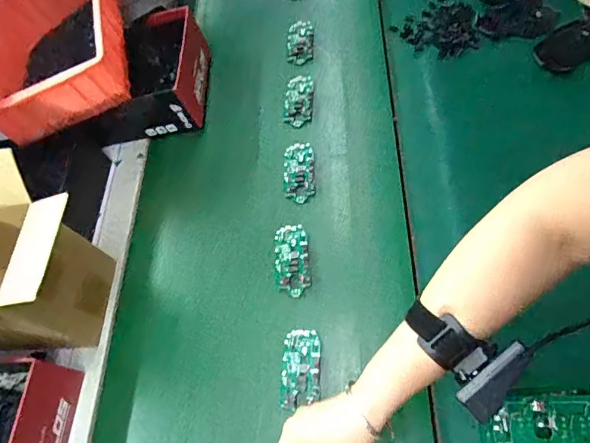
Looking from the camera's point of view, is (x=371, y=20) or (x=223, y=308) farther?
(x=371, y=20)

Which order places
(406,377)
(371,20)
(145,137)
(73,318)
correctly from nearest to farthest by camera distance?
(406,377) < (73,318) < (145,137) < (371,20)

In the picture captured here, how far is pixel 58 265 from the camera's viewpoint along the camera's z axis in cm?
53.7

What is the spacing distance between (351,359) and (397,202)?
230 mm

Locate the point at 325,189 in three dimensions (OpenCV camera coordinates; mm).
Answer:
(43, -45, 635)

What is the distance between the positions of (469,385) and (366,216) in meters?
0.291

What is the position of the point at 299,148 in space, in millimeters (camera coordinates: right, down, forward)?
(7, -109, 671)

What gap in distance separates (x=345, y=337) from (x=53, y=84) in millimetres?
507

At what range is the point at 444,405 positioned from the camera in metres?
0.528

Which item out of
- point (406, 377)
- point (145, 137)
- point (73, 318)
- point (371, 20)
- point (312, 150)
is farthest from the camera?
point (371, 20)

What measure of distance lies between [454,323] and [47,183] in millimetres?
618

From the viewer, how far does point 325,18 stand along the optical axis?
2.770 feet

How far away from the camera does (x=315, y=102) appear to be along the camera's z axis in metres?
0.702

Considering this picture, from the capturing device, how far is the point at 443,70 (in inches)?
28.09

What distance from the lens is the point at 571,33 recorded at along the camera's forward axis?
688mm

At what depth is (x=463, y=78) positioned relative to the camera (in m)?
0.714

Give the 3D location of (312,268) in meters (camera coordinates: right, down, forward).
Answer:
(0.022, 0.061, 0.583)

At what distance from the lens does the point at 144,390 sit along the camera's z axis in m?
0.592

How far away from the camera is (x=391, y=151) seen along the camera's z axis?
0.664 metres

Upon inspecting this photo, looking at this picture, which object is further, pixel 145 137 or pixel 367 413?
pixel 145 137

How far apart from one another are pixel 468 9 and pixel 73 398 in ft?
2.589

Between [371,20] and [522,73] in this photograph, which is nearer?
[522,73]

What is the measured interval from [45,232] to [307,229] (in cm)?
31.1
